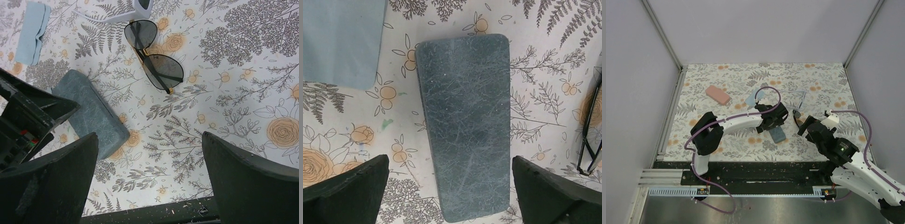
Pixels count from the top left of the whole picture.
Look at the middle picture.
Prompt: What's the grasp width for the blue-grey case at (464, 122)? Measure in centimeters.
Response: 6.7 cm

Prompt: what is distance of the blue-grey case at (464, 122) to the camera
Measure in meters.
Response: 0.162 m

